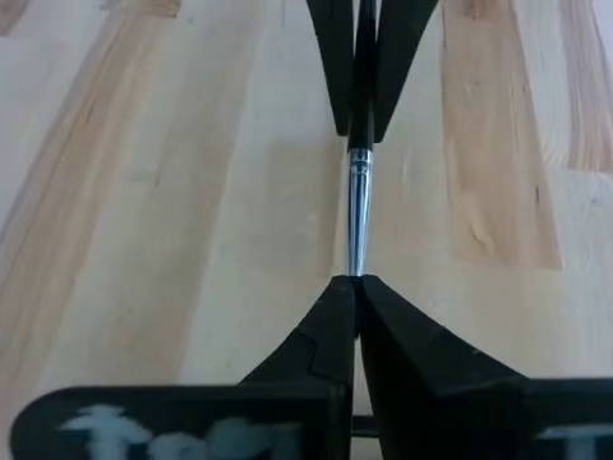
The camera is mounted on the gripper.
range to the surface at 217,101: 187 millimetres.
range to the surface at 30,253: 154 millimetres.
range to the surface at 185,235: 158 millimetres.
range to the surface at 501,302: 148 millimetres.
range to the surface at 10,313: 144 millimetres.
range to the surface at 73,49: 200 millimetres.
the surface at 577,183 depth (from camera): 171 millimetres.
